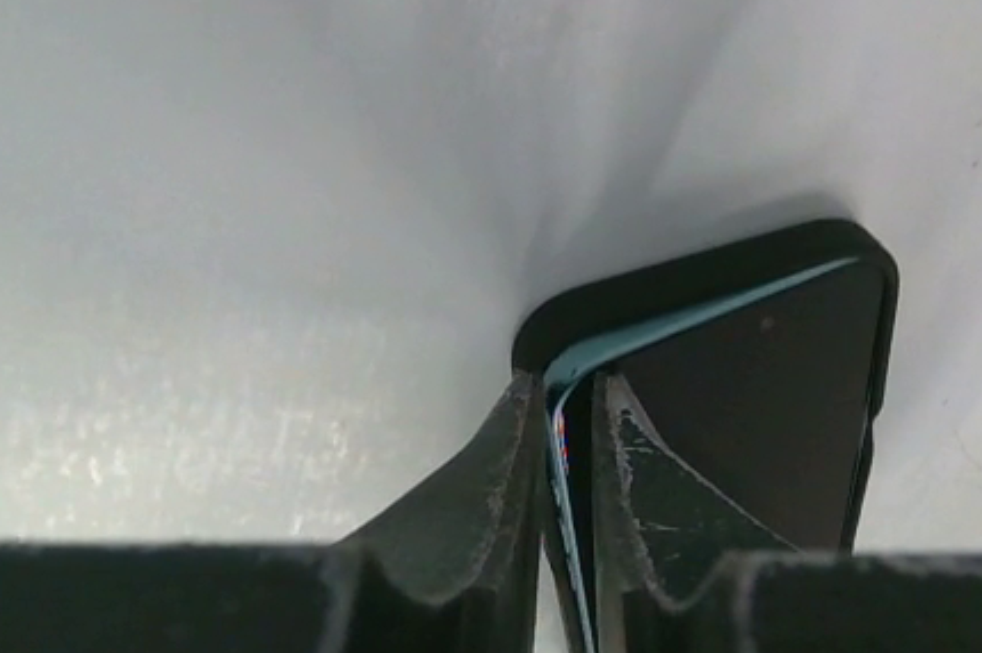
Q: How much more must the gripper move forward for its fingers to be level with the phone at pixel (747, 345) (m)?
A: 0.014 metres forward.
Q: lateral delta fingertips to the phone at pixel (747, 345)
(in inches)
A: Just about 1.3 inches right.
